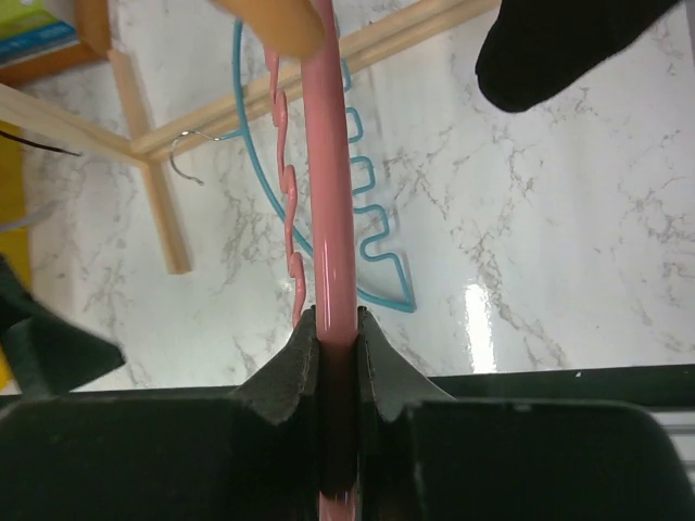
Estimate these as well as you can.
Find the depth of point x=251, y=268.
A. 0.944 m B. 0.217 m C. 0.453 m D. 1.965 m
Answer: C
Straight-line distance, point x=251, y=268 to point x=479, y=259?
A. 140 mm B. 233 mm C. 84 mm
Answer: B
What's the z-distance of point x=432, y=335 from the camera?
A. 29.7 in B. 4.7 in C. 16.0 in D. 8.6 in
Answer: C
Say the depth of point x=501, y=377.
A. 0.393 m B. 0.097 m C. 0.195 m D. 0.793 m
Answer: A
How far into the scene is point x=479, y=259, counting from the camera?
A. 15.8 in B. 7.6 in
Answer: A
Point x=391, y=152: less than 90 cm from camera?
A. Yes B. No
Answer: A
